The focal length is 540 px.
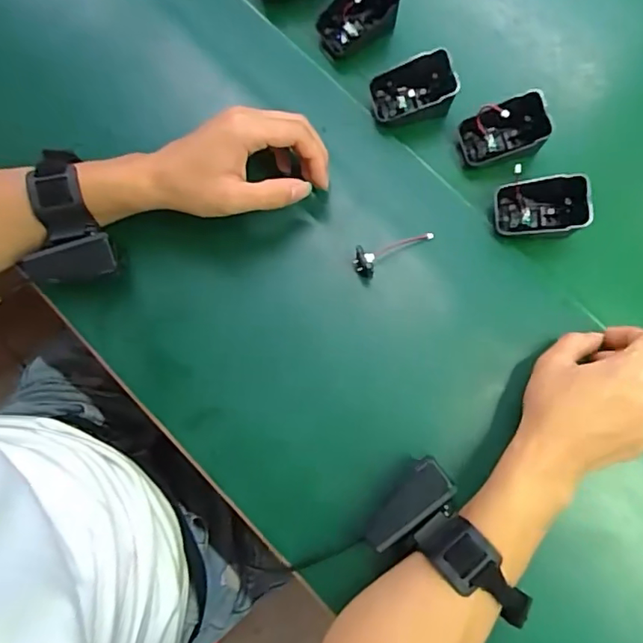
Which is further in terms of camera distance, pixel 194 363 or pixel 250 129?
pixel 194 363

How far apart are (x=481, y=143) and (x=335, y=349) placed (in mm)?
217

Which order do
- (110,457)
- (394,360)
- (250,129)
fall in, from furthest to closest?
(110,457), (394,360), (250,129)

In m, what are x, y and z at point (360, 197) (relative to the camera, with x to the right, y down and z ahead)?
(0.032, -0.103, 0.456)

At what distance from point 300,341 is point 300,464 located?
0.096 meters

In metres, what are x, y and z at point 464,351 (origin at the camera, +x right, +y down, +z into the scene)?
(0.111, 0.023, 0.412)

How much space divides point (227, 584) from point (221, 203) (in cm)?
36.1

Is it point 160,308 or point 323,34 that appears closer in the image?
point 160,308

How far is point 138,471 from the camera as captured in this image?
475mm

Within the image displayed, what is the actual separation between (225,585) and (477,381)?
318 mm

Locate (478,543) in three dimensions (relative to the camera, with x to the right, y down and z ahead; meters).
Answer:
(0.098, 0.138, 0.326)

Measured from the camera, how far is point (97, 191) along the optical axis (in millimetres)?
406

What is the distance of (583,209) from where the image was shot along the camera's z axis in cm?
41.4

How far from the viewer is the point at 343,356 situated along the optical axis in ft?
1.396

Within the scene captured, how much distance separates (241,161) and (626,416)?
311mm

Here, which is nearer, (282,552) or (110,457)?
(282,552)

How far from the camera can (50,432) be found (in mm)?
458

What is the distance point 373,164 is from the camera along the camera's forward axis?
1.515 feet

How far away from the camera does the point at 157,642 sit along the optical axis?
0.411m

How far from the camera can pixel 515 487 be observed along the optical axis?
343 mm

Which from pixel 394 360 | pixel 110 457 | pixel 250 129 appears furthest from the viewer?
pixel 110 457

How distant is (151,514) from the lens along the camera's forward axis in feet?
1.499

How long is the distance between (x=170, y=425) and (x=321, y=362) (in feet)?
0.409
